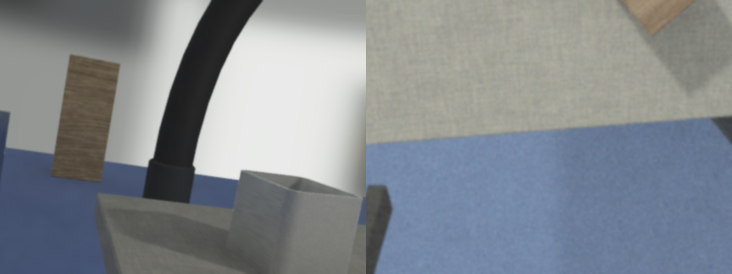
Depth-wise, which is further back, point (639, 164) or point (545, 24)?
Depth comparison of point (639, 164) and point (545, 24): the farther is point (639, 164).
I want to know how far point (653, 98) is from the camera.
The z-distance from the camera to point (653, 98) is 376mm.
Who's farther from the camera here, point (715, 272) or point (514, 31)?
Of point (715, 272) and point (514, 31), the more remote from the camera is point (715, 272).
